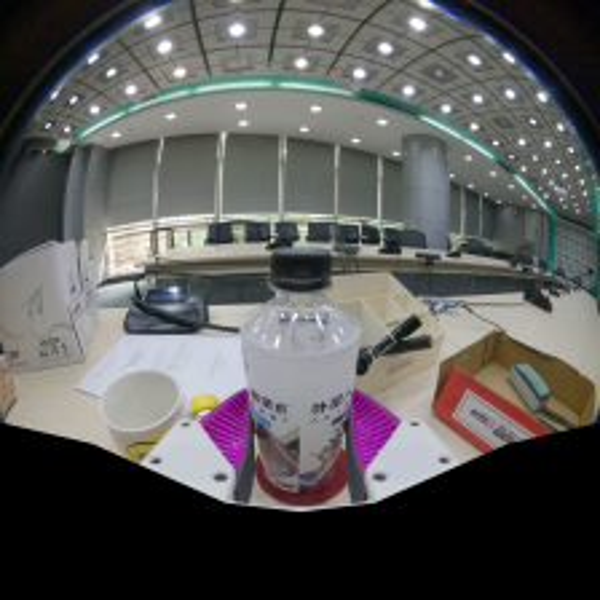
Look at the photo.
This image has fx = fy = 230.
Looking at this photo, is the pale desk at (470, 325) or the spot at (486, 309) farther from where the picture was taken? Farther: the spot at (486, 309)
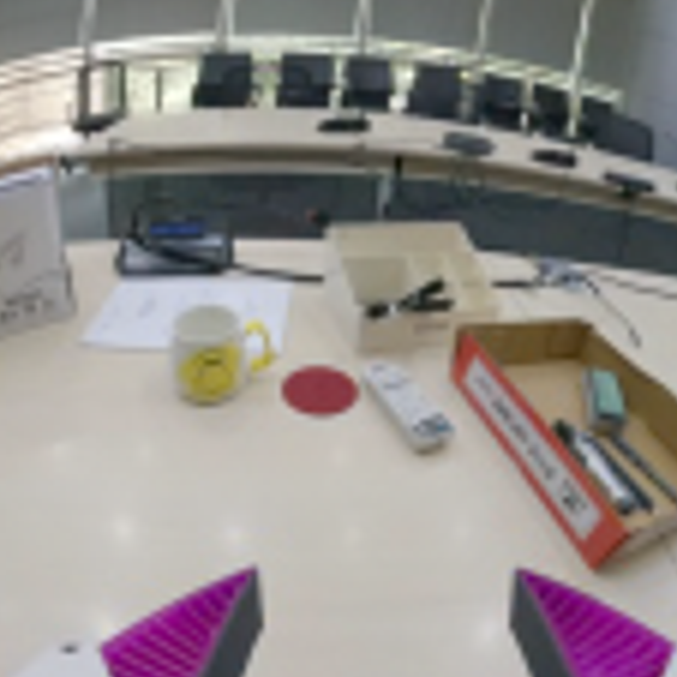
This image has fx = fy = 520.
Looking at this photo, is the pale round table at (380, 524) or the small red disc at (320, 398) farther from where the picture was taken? Farther: the small red disc
